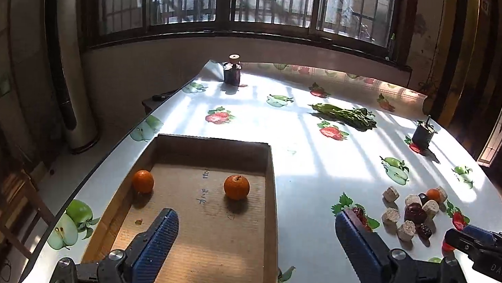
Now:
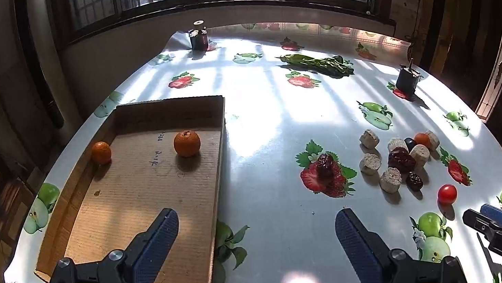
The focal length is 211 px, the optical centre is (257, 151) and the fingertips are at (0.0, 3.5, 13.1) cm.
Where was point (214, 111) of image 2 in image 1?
[259, 157]
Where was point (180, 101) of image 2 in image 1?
[226, 143]
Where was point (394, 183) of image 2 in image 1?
[409, 234]
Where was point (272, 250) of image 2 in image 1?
out of view
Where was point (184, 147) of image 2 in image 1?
[235, 191]
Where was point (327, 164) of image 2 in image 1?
[358, 216]
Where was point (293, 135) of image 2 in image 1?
[327, 187]
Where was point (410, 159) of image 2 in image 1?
[423, 213]
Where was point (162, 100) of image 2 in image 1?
[208, 139]
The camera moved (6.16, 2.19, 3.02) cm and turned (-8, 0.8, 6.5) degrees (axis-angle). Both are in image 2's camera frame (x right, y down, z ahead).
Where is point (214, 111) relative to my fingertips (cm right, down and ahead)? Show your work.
In image 1: (259, 157)
Lens distortion: small
Without the rotation = (259, 157) rotated by (8, -0.8, -6.5) degrees = (255, 127)
Disparity in x = 255 - 214 = 41 px
Pixels from centre = 255 - 257 = -2 px
Depth = (focal length · move right - pixels from centre · move ahead) / disparity = (211 · 6.16 - (-2) · 3.02) / 41 = (1299.76 - (-6.04)) / 41 = 1305.8 / 41 = 31.8 cm
Right of the camera ≈ -6.7 cm
Down from the camera ≈ -6.2 cm
From the fingertips = (right, down, depth) - fingertips = (-6.7, -6.2, 31.8) - (0.0, 3.5, 13.1) = (-6.7, -9.7, 18.7) cm
If I closed now, would that point be between the fingertips? no
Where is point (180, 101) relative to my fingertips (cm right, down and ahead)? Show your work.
In image 1: (226, 143)
Lens distortion: too large to triangulate
Depth ≈ 30.5 cm
Right of the camera ≈ -11.9 cm
Down from the camera ≈ -7.7 cm
From the fingertips = (right, down, depth) - fingertips = (-11.9, -7.7, 30.5) - (0.0, 3.5, 13.1) = (-11.9, -11.2, 17.4) cm
If I closed now, would that point be between the fingertips? no
